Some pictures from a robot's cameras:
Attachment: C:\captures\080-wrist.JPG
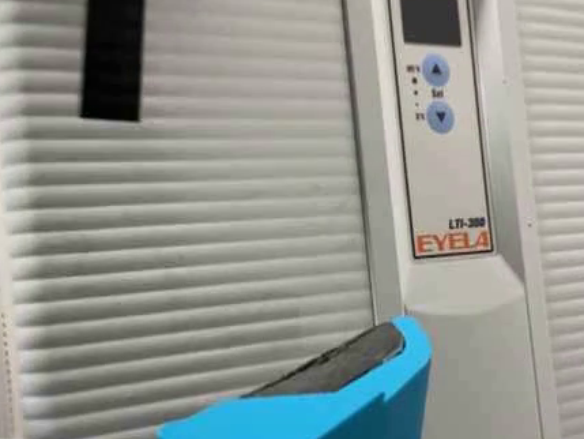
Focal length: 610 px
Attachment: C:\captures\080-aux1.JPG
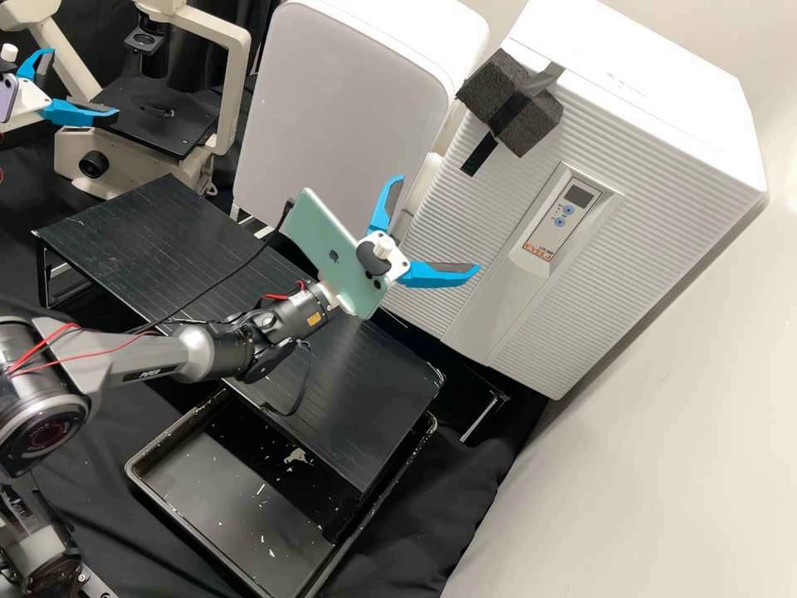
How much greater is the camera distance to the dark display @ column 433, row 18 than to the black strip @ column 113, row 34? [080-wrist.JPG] 2.7 cm
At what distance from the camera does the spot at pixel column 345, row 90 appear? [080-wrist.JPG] 17.7 cm
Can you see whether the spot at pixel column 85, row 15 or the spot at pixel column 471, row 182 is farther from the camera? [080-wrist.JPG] the spot at pixel column 471, row 182
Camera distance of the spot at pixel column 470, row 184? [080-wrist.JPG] 18.3 cm
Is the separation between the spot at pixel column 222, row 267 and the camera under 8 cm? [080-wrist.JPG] no
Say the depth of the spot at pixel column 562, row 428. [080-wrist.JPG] 17.9 cm
